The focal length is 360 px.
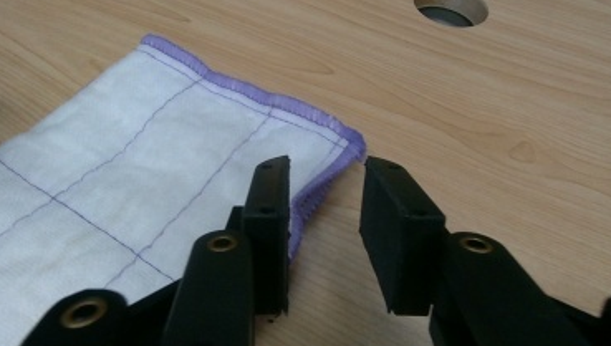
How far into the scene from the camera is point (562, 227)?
0.159 m

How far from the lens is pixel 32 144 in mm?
152

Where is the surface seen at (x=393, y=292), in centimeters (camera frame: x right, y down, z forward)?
(1.9, 2.6, 8.1)

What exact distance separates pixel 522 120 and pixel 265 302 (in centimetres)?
17.7

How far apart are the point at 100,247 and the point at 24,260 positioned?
0.092 feet

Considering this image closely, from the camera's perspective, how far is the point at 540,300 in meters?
0.058

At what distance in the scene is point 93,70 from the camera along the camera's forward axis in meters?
0.194

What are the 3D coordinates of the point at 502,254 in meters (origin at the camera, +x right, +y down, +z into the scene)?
(0.038, 0.016, 0.070)

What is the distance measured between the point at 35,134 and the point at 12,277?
0.064 meters

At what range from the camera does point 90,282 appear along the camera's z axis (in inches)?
5.06

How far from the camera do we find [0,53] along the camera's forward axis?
0.197 m

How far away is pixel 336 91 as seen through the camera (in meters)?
0.196

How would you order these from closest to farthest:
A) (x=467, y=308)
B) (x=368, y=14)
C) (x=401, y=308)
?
1. (x=467, y=308)
2. (x=401, y=308)
3. (x=368, y=14)

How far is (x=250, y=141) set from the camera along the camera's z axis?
0.533 feet

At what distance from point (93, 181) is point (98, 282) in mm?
45

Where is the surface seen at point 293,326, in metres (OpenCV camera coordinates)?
(-0.004, 0.055, 0.129)

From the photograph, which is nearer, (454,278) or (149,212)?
(454,278)

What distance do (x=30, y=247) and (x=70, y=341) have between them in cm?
11.2

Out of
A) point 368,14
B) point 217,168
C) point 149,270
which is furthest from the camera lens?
point 368,14

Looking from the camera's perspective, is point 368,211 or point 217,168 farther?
point 217,168

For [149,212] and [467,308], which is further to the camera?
[149,212]

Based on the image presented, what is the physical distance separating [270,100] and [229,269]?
12.0cm

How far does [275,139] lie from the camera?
16.2 cm
